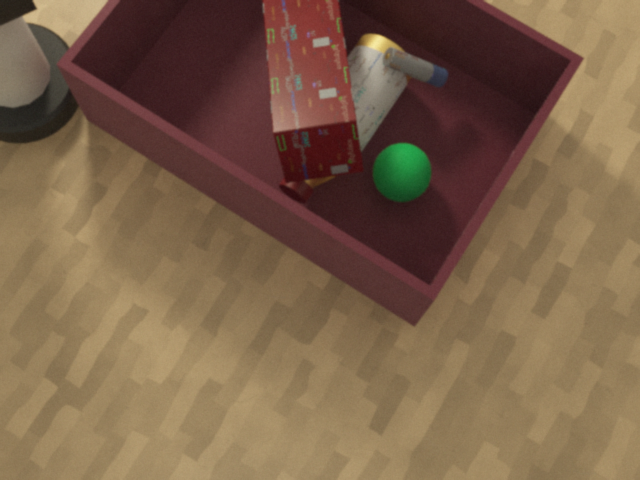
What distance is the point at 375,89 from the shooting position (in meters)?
0.834

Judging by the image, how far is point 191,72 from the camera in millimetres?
898

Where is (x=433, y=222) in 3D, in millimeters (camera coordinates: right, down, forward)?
(110, -17, 863)

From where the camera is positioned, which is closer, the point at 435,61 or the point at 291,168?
the point at 291,168

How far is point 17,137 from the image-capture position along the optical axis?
2.808 ft

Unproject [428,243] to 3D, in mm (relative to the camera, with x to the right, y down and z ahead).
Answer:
(104, 3, 857)

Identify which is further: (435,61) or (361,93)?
(435,61)

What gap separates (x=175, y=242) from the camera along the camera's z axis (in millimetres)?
853

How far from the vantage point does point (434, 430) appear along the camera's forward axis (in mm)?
812

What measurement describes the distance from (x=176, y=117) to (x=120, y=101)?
0.415 feet

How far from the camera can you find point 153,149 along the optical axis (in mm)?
830

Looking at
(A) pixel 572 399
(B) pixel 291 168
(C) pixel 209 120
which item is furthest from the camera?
(C) pixel 209 120

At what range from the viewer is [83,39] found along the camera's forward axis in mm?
775

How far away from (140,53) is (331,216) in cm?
25.1

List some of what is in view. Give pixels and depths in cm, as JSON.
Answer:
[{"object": "ball", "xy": [402, 172], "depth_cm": 81.9}]

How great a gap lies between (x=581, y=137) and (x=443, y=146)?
14.1 centimetres

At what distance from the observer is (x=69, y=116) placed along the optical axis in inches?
34.38

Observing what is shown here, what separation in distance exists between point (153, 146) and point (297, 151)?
0.495 ft
